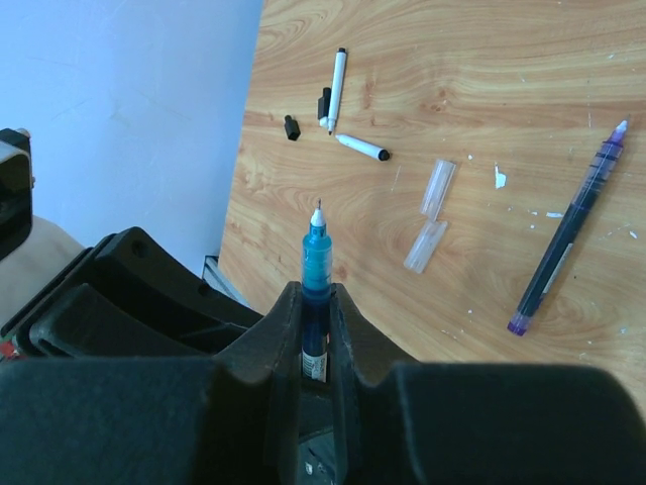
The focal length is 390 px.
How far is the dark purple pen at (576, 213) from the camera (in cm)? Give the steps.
True size ≈ 12.1 cm
Edges: (515, 333), (626, 118)
Size in pixels = √((626 − 515)² + (333 − 118)²) = 242 px
Depth = focal length × true size ÷ size in pixels = 390 × 12.1 ÷ 242 = 19.5 cm
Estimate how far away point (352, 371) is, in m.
0.070
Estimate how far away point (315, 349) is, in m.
0.139
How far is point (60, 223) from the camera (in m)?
0.596
